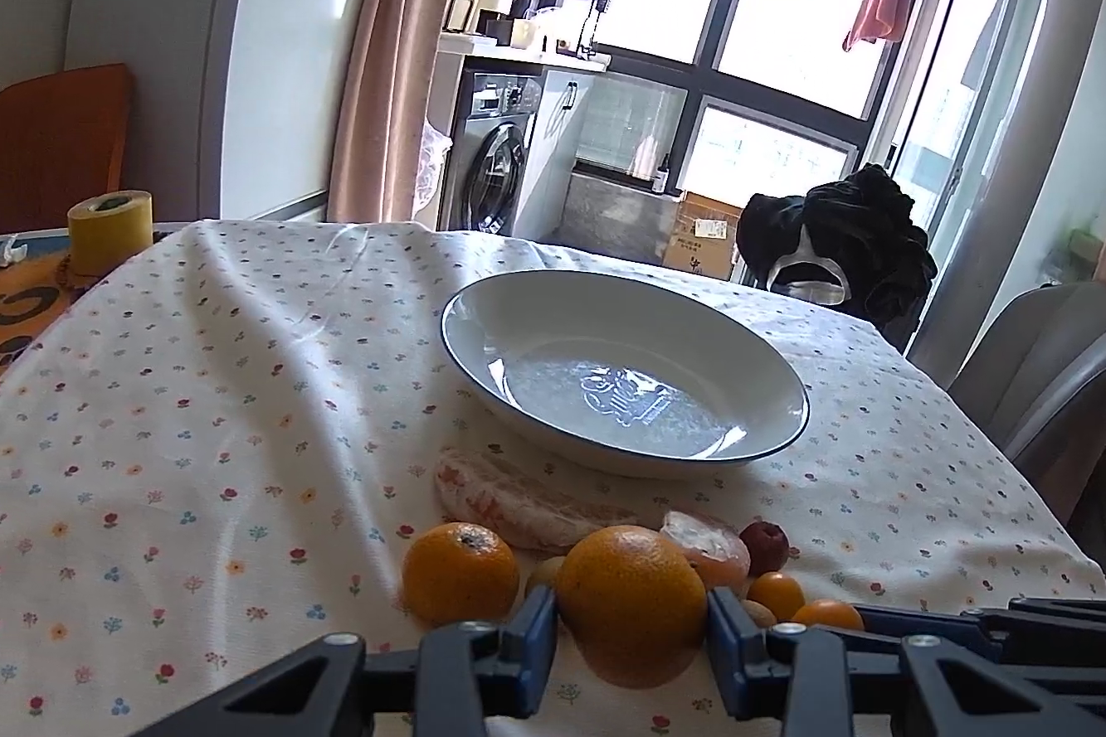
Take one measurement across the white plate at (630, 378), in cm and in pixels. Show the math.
Physical span ≈ 19.7 cm
Edges: (444, 311), (796, 438)
Span in the image = sqrt((796 - 444)^2 + (438 - 311)^2) = 374 px
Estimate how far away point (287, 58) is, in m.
0.76
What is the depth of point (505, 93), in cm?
161.4
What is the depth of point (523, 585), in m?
0.23
